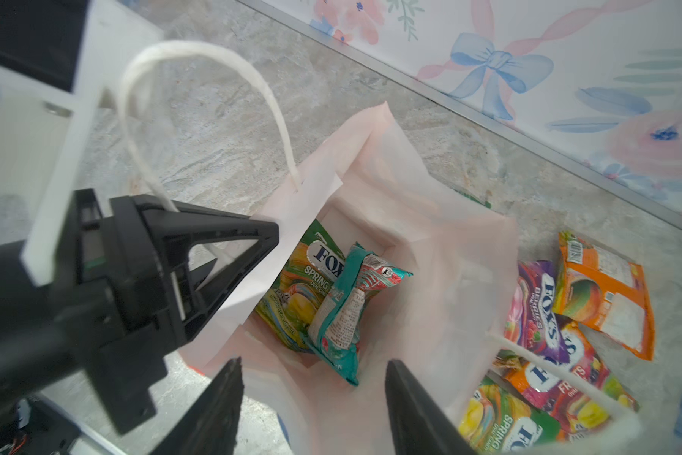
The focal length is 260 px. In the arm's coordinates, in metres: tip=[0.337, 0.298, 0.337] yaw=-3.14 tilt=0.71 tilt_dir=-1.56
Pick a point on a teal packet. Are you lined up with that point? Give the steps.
Teal packet: pixel (370, 274)
Where the gripper would land if lowered straight down: (313, 316)
Offset right in the image ~ 0.061 m
Offset up in the image ~ 0.046 m
Image right, in the arm's axes = (cos(yaw), sin(yaw)) = (cos(-3.14), sin(-3.14)) = (-1.000, -0.002)
Image up, in the arm's axes = (-sin(yaw), cos(yaw)) = (0.002, -1.000)
Move = offset right * image right + offset up * image up = 0.061 * (-1.000, -0.002) + 0.046 * (0.002, -1.000) = (-0.061, -0.046) m
Goal = tip + move = (0.337, 0.298) + (-0.061, -0.046) = (0.276, 0.252) m
Distance to move = sqrt((-0.061)**2 + (-0.046)**2) = 0.076 m
Lined up (within 0.02 m)? 0.076 >= 0.02, so no
